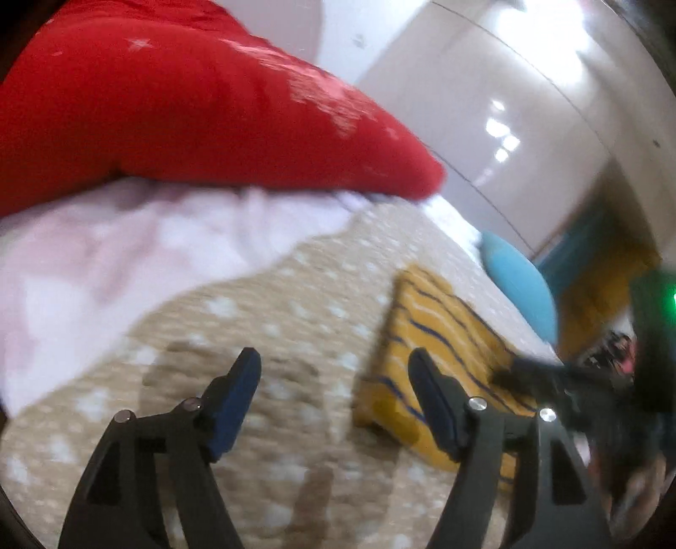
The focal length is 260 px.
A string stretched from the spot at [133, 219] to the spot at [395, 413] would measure 21.5 centimetres.
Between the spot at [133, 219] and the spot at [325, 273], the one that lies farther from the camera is the spot at [325, 273].
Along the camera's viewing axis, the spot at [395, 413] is 12.8 centimetres out.
